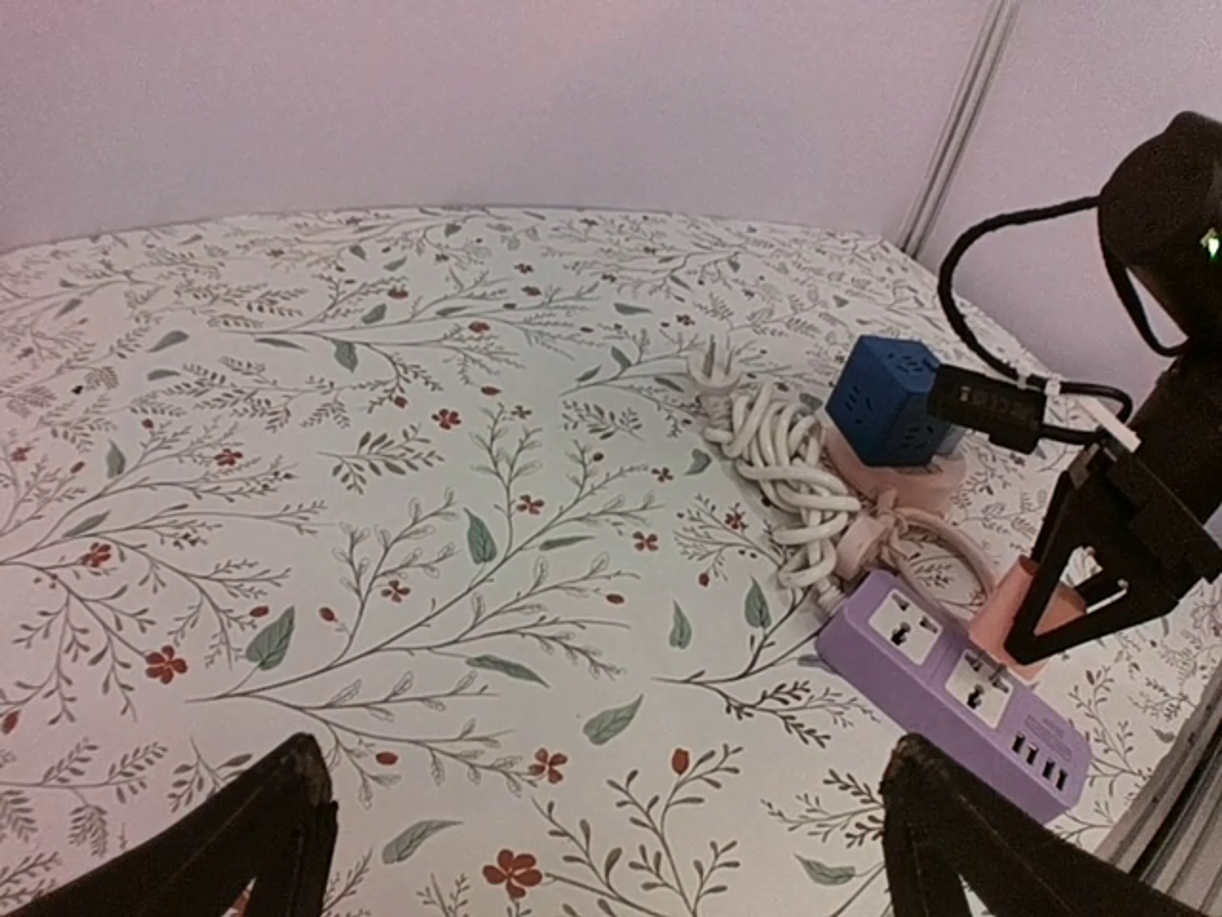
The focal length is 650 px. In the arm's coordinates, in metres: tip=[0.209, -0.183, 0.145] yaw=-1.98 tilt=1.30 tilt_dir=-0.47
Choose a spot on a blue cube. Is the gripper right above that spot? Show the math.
Blue cube: pixel (881, 396)
Going straight down, the gripper lands at: (510, 912)
Gap right in the image ≈ 0.180 m
Gap up in the image ≈ 0.257 m
Image right, in the arm's axes = (cos(yaw), sin(yaw)) = (cos(-1.98), sin(-1.98)) = (-0.398, -0.917)
Image up, in the arm's axes = (-sin(yaw), cos(yaw)) = (0.917, -0.398)
Move = gap right × image right + gap up × image up = 0.180 × (-0.398, -0.917) + 0.257 × (0.917, -0.398) = (0.164, -0.267) m
Goal = tip + move = (0.209, -0.183) + (0.164, -0.267) = (0.373, -0.450) m
Length of the move = √(0.164² + (-0.267)²) = 0.313 m
Lined up (within 0.02 m)? 0.313 ≥ 0.02, so no
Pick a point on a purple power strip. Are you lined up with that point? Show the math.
Purple power strip: pixel (909, 658)
Going straight down, the gripper lands at: (510, 912)
Gap right in the image ≈ 0.169 m
Gap up in the image ≈ 0.106 m
Image right, in the arm's axes = (cos(yaw), sin(yaw)) = (cos(-1.98), sin(-1.98)) = (-0.398, -0.917)
Image up, in the arm's axes = (-sin(yaw), cos(yaw)) = (0.917, -0.398)
Move = gap right × image right + gap up × image up = 0.169 × (-0.398, -0.917) + 0.106 × (0.917, -0.398) = (0.030, -0.197) m
Goal = tip + move = (0.209, -0.183) + (0.030, -0.197) = (0.239, -0.380) m
Length of the move = √(0.030² + (-0.197)²) = 0.199 m
Lined up (within 0.02 m)? 0.199 ≥ 0.02, so no
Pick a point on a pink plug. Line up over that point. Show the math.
Pink plug: pixel (990, 625)
Going straight down, the gripper lands at: (510, 912)
Gap right in the image ≈ 0.197 m
Gap up in the image ≈ 0.105 m
Image right, in the arm's axes = (cos(yaw), sin(yaw)) = (cos(-1.98), sin(-1.98)) = (-0.398, -0.917)
Image up, in the arm's axes = (-sin(yaw), cos(yaw)) = (0.917, -0.398)
Move = gap right × image right + gap up × image up = 0.197 × (-0.398, -0.917) + 0.105 × (0.917, -0.398) = (0.018, -0.222) m
Goal = tip + move = (0.209, -0.183) + (0.018, -0.222) = (0.227, -0.405) m
Length of the move = √(0.018² + (-0.222)²) = 0.223 m
Lined up already (within 0.02 m)? 0.223 ≥ 0.02, so no
